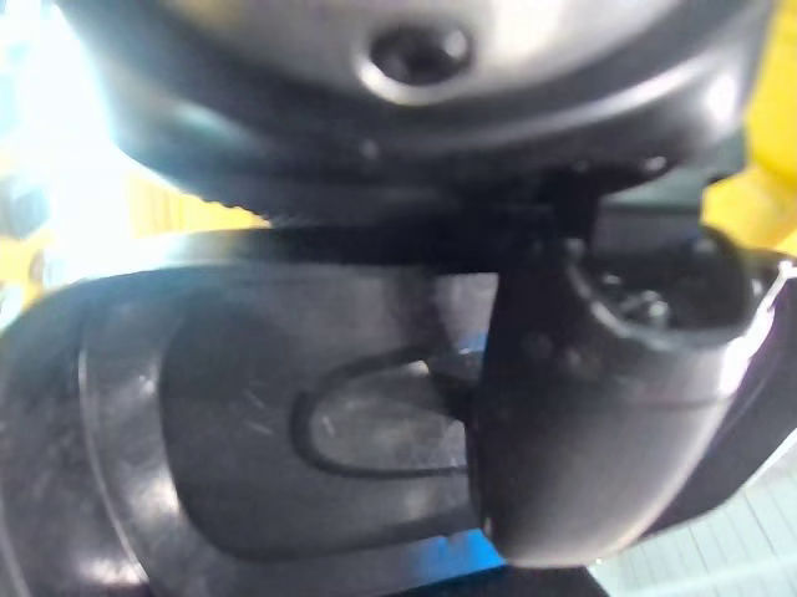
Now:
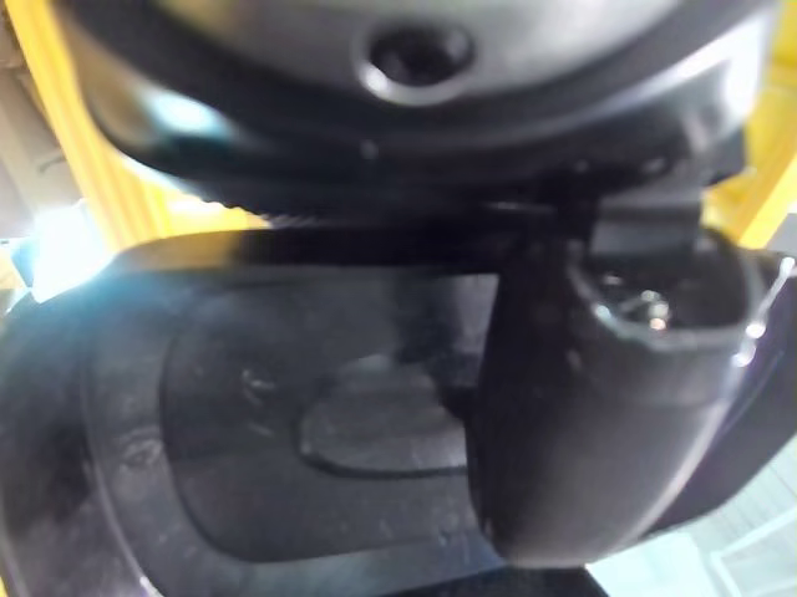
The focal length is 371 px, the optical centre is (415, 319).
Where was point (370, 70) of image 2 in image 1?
moved
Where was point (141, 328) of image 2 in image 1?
moved
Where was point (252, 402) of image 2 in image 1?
moved
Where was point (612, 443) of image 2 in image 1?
on the gripper
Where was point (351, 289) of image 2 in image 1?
moved
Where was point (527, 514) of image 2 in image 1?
on the gripper
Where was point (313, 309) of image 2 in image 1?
moved
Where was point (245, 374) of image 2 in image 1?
moved
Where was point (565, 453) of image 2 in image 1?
on the gripper
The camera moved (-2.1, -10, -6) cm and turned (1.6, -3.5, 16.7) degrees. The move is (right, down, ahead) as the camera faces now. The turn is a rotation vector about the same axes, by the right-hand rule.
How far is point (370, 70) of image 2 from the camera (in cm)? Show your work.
In image 1: it moved, so can't triangulate
Estimated depth ≈ 4.4 cm
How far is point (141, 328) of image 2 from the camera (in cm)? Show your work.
In image 1: it moved, so can't triangulate
Estimated depth ≈ 7.7 cm
